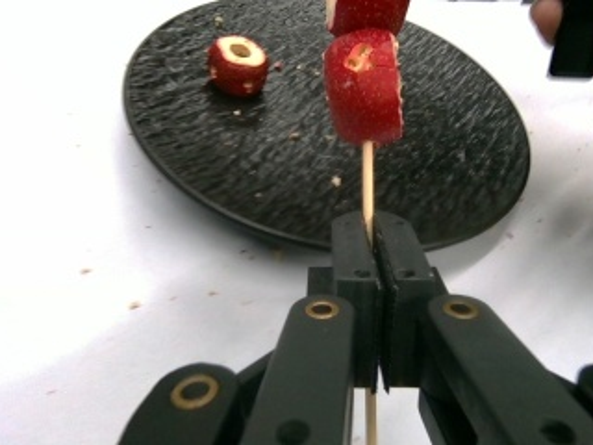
The black plate at [451, 158] — depth, in mm? Number only.
Answer: 203
Please compute the straight-line distance between the black plate at [451, 158] and pixel [73, 254]. Report lengths in mm. Number only.
Answer: 177
am i right that pixel [432, 384] is further from camera than pixel [182, 264]
Answer: nope
Can you tell how far pixel [73, 254] is from the camera, in mm? Number only.
Answer: 159
Now find how far pixel [182, 264] is from pixel [221, 149]. Report lengths in mm. Number only.
Answer: 55
More than 90 millimeters between the camera and pixel [221, 149]?
Answer: yep
From where this photo was taken, how far away is pixel [10, 82], in mm? Number only.
Answer: 214
